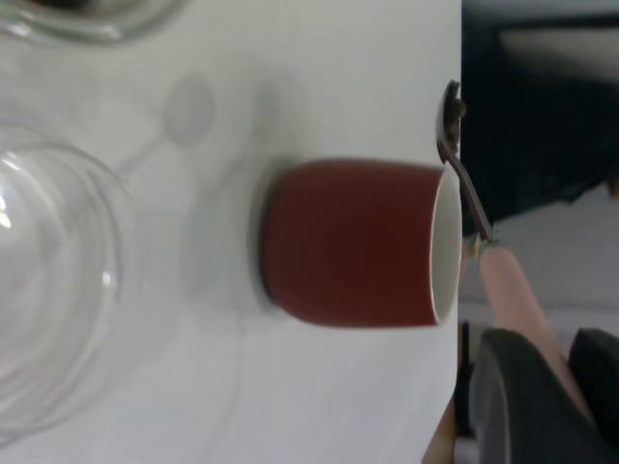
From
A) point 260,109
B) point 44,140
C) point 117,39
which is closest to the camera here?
point 44,140

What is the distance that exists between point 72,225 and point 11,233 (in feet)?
0.075

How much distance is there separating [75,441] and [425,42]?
1.720ft

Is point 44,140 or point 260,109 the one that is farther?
point 260,109

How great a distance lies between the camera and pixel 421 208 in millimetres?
258

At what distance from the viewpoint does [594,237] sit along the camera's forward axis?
1.754 meters

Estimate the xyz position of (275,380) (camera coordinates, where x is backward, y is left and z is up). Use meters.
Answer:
(-0.324, 0.022, -0.077)

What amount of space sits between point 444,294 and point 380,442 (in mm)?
256

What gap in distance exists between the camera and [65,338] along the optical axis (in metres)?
0.190

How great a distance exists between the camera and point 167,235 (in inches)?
9.24

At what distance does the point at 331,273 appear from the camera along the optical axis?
271 millimetres

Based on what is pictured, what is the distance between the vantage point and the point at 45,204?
18.1 centimetres

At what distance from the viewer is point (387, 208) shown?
0.861ft

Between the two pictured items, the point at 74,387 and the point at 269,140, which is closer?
the point at 74,387

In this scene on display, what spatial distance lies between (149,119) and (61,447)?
0.385 ft

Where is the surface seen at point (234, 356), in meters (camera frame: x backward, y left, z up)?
(-0.284, 0.039, -0.056)

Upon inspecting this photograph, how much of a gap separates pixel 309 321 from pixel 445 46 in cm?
49.9

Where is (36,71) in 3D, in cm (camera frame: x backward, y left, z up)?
(-17.7, 8.3, 5.0)

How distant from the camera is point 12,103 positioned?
170 millimetres

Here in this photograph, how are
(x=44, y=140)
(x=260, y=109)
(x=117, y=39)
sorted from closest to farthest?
(x=44, y=140)
(x=117, y=39)
(x=260, y=109)

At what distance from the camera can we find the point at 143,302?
0.733 ft

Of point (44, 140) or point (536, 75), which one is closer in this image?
point (44, 140)

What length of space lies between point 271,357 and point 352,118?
0.186 meters
